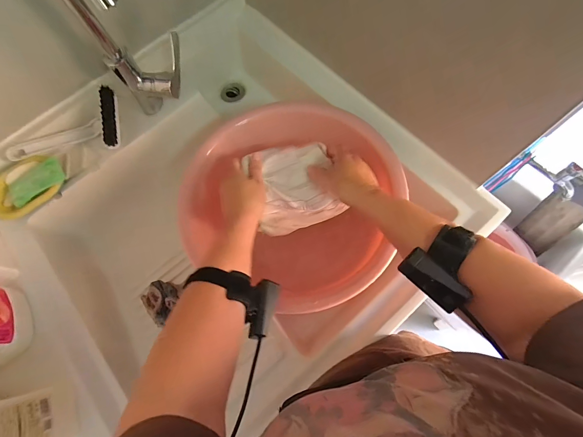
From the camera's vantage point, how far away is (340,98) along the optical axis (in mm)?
579

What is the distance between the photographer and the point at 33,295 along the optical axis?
507 mm

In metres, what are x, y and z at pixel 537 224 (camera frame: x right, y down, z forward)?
(0.872, 0.021, 1.075)

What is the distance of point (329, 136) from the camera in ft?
1.87

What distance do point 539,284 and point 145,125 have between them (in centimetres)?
68.7

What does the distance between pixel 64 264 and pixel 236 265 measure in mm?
429

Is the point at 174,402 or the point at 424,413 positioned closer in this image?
the point at 424,413

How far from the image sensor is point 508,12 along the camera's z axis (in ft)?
1.23

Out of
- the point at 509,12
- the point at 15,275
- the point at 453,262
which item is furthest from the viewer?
the point at 15,275

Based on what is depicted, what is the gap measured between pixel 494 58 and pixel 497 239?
863 mm

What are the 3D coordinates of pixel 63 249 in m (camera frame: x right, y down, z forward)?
(-0.449, 0.061, 0.597)

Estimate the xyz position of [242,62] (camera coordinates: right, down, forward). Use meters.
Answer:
(-0.121, -0.384, 0.745)

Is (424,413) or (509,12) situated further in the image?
(509,12)

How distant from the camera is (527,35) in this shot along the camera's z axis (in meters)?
0.36

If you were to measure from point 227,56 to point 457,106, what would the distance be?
20.87 inches

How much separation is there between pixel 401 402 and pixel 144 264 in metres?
0.65

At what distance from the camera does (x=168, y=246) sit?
0.73m

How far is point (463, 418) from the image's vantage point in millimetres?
182

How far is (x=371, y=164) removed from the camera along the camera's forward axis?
0.53 m

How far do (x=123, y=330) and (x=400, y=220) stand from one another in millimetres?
517

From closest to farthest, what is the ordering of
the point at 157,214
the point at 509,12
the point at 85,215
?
the point at 509,12
the point at 85,215
the point at 157,214

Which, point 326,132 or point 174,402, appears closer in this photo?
point 174,402

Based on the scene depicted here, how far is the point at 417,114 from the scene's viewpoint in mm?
552
